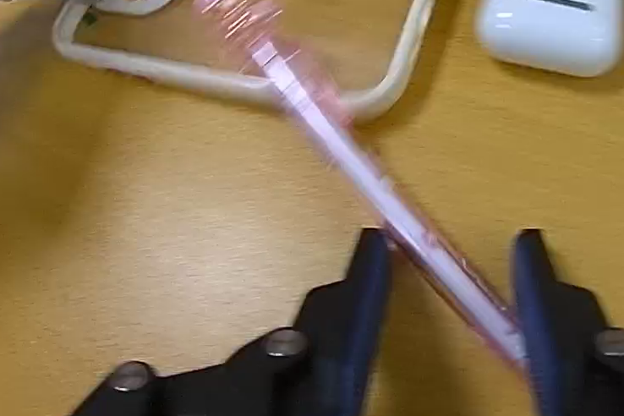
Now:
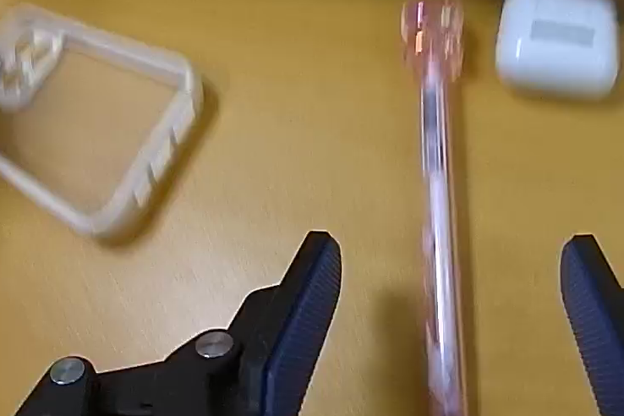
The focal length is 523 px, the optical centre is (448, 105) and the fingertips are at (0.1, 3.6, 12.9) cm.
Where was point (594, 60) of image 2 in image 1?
[593, 36]
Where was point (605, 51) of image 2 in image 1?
[607, 27]
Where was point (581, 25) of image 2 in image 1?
out of view
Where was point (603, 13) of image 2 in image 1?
out of view
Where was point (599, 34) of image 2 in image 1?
[601, 8]
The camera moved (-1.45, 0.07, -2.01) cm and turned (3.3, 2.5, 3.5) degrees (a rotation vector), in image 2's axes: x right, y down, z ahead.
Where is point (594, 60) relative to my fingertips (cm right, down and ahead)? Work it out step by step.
Match in image 1: (593, 36)
Lens distortion: small
With the camera's turn undone = (593, 36) rotated by (-3.3, -2.5, -3.5) degrees = (564, 59)
Shift in x = 564 - 594 = -30 px
Pixels from centre = 564 - 448 = 116 px
Depth = (focal length * move right - pixels from centre * move ahead) / shift = (523 * (-1.45) - 116 * (-2.01)) / (-30) = (-758.35 - (-233.16)) / (-30) = -525.19 / (-30) = 17.5 cm
Right of the camera = (x - centre x) * depth / focal length = (594 - 448) * 17.5 / 523 = 4.9 cm
Down from the camera = (y - centre y) * depth / focal length = (60 - 105) * 17.5 / 523 = -1.5 cm
From the fingertips = (right, down, depth) - fingertips = (4.9, -1.5, 17.5) - (0.1, 3.6, 12.9) = (4.8, -5.1, 4.6) cm
If I closed now, would that point be between the fingertips? no
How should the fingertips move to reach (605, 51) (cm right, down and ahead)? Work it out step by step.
Match in image 1: (607, 27)
Lens distortion: small
With the camera's turn undone = (607, 27) rotated by (-3.3, -2.5, -3.5) degrees = (577, 50)
Shift in x = 577 - 605 = -28 px
Pixels from centre = 577 - 448 = 129 px
Depth = (focal length * move right - pixels from centre * move ahead) / shift = (523 * (-1.45) - 129 * (-2.01)) / (-28) = (-758.35 - (-259.29)) / (-28) = -499.06 / (-28) = 17.8 cm
Right of the camera ~ 5.5 cm
Down from the camera ~ -1.9 cm
From the fingertips = (right, down, depth) - fingertips = (5.5, -1.9, 17.8) - (0.1, 3.6, 12.9) = (5.4, -5.5, 4.9) cm
If I closed now, would that point be between the fingertips? no
